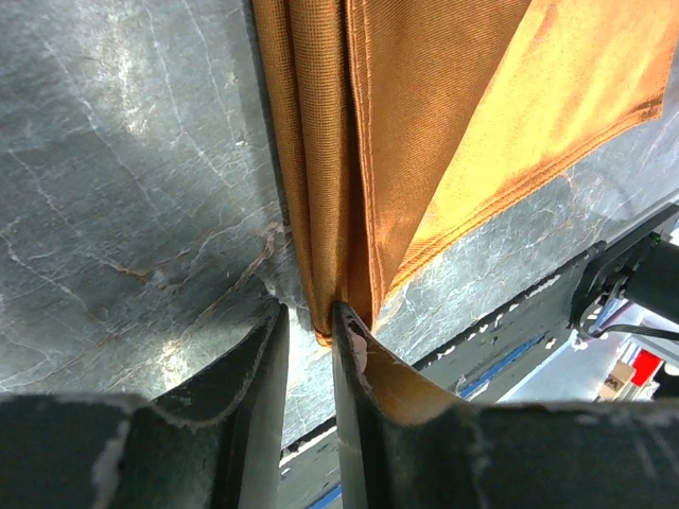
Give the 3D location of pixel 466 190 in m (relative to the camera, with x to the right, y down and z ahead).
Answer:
(0.051, -0.026, 0.189)

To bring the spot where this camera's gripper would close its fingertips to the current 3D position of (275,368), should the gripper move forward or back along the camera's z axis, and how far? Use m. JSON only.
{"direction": "back", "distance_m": 0.029}

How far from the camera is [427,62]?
0.13m

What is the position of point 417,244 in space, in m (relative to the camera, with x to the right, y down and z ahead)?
(0.030, -0.004, 0.182)

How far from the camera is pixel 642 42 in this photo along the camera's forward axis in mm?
231

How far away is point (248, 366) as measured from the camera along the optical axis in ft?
0.30

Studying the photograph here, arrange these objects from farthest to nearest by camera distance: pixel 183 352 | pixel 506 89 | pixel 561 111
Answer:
pixel 561 111, pixel 506 89, pixel 183 352

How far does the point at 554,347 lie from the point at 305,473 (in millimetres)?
295

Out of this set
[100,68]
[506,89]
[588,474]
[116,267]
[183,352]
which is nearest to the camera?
[588,474]

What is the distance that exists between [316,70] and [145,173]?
0.04m

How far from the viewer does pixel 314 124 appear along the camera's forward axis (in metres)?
0.11

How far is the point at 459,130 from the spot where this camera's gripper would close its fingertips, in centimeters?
7.7

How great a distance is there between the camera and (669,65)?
267mm

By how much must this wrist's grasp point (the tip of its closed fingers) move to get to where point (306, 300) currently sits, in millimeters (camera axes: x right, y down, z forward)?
(-1, -3, 8)

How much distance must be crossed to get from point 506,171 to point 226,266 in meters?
0.14

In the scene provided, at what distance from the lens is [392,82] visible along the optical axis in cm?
12.6

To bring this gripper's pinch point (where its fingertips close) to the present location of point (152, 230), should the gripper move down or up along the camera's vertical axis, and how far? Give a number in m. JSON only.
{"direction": "up", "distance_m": 0.025}

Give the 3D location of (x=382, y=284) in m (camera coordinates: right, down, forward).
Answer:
(0.015, 0.011, 0.165)

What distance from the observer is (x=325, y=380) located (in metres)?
0.19

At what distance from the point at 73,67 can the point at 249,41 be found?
3.7 centimetres

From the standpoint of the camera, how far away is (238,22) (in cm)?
9.6

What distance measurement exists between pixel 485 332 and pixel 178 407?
25.3 centimetres

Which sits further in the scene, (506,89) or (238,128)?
(506,89)

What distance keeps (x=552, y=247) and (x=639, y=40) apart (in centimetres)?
12.4

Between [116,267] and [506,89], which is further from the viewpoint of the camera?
[506,89]

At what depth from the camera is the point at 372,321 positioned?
0.545 feet

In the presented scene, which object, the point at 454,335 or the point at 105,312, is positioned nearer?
the point at 105,312
